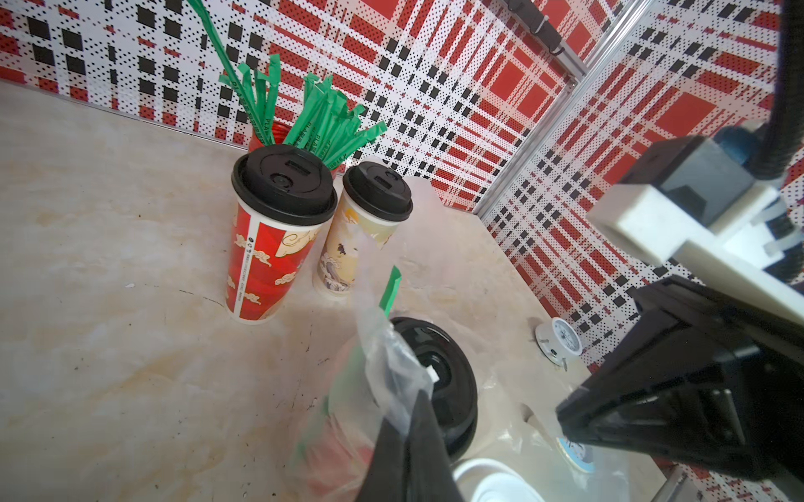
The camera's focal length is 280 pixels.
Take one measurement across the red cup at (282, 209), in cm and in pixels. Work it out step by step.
Actual size ≈ 16.5 cm
Opposite edges: (278, 306), (286, 144)
Size in pixels = √((286 - 278)² + (306 - 144)²) = 162 px
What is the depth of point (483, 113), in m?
0.750
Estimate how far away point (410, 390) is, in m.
0.084
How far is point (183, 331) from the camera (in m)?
0.288
